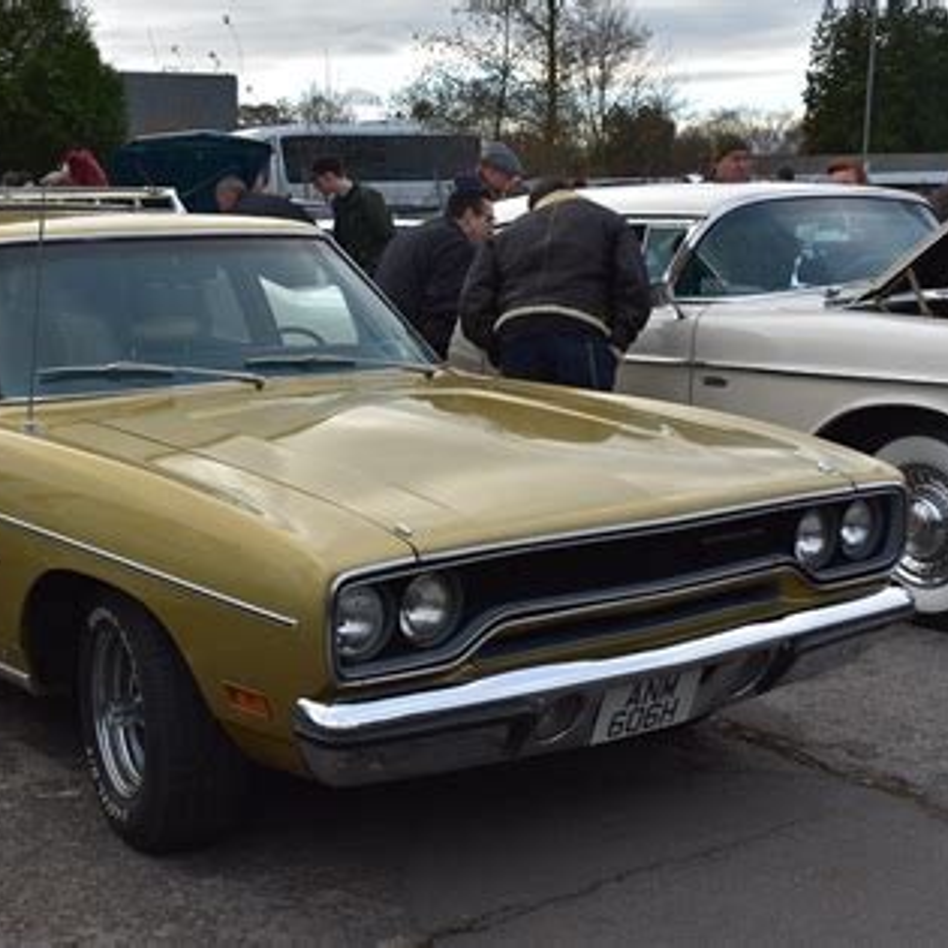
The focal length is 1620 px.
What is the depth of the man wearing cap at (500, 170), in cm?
844.5
